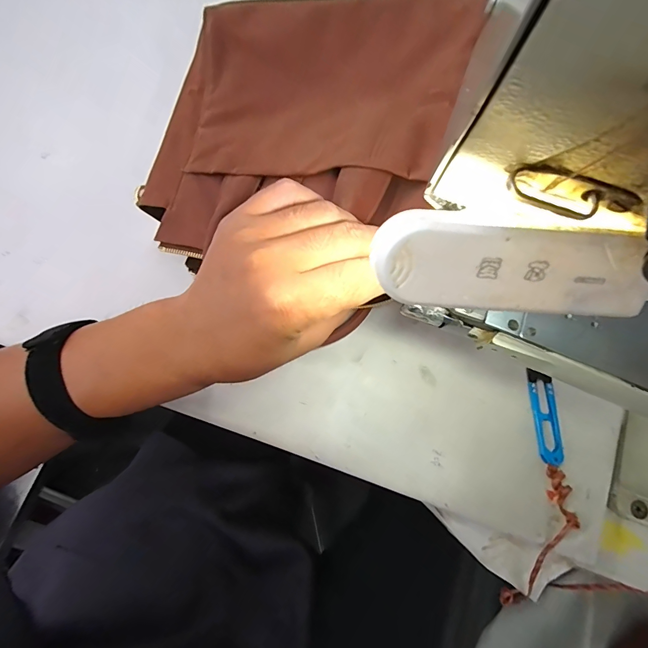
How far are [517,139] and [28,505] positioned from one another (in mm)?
800

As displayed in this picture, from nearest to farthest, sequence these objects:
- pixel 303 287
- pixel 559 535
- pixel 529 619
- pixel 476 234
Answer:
pixel 476 234, pixel 303 287, pixel 559 535, pixel 529 619

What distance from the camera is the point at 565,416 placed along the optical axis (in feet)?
1.115

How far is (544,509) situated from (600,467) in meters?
0.062

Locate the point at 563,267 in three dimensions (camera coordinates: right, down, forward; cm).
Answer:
(6.3, -1.5, 10.0)

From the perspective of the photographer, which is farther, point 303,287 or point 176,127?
point 176,127

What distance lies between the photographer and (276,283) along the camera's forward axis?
6.60 inches

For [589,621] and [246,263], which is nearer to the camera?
[246,263]

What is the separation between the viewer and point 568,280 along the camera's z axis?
0.336ft

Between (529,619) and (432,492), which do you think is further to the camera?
(529,619)

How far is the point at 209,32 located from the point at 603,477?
1.647ft

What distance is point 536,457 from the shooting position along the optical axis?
12.93 inches

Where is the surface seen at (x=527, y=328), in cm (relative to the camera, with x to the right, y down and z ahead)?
(11.8, 0.3, 22.0)

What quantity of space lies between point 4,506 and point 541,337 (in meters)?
0.767

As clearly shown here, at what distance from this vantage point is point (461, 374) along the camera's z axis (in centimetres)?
34.7

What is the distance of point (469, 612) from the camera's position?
0.878m

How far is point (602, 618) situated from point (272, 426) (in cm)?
54.4

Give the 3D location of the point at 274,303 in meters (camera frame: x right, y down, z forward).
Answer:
(-0.021, -0.009, 0.164)

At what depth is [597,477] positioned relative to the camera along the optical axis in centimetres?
32.7

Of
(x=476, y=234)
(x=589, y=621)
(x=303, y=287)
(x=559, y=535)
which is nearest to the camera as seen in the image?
(x=476, y=234)

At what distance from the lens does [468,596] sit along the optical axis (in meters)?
0.887

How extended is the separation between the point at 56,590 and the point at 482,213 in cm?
51.0

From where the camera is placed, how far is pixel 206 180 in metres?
0.314
